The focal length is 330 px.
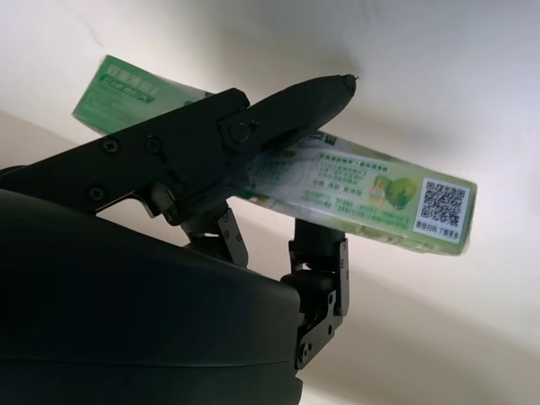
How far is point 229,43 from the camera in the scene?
184 millimetres

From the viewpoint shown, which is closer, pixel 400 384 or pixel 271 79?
pixel 271 79

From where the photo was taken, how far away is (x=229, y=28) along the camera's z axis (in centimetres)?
17.4

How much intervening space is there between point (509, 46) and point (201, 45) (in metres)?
0.155

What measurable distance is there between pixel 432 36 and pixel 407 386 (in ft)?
2.033

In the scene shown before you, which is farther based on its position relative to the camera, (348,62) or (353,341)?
(353,341)

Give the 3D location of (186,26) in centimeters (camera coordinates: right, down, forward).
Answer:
(-5.2, -10.1, 18.8)

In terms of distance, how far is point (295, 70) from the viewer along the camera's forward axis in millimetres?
181

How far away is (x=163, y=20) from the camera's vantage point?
19.4cm

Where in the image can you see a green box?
[363,190]

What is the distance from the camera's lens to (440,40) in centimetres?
13.5

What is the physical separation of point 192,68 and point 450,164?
6.80 inches

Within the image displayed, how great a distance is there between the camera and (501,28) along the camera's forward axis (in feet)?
0.403

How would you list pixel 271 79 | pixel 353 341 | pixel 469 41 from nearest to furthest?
pixel 469 41
pixel 271 79
pixel 353 341

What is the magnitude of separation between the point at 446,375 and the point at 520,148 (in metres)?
0.567

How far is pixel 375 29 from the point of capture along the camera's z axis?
142 mm

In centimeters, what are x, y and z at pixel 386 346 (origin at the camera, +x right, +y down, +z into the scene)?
(19.3, 25.1, 57.9)

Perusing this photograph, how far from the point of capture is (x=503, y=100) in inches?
5.74
